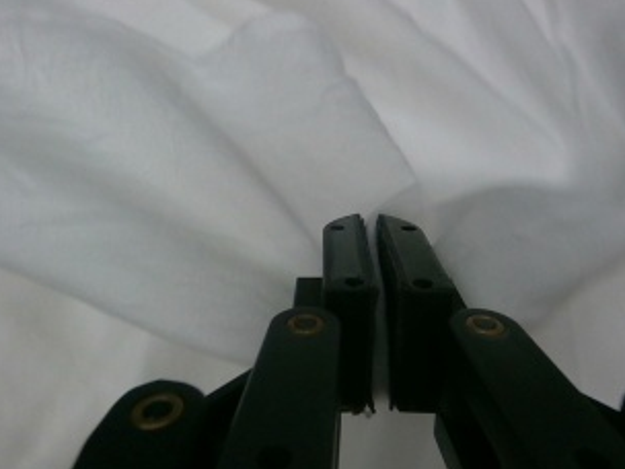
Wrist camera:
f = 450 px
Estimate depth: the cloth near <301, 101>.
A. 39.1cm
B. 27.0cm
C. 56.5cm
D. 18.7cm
D
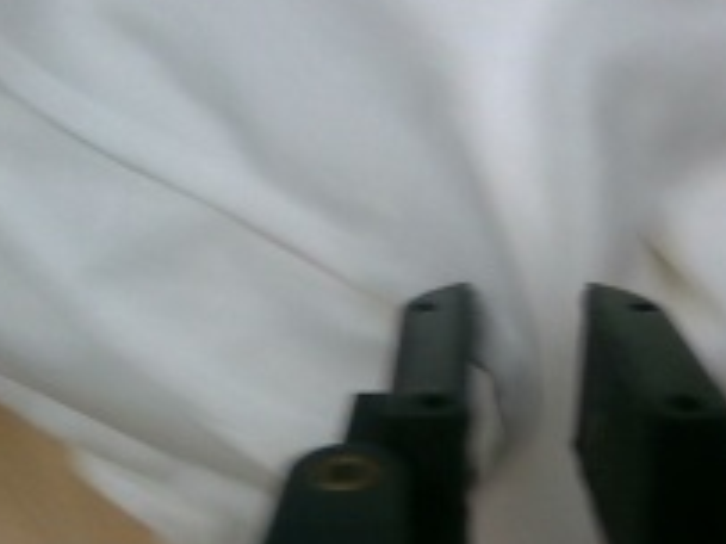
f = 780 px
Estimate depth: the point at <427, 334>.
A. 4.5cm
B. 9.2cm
B
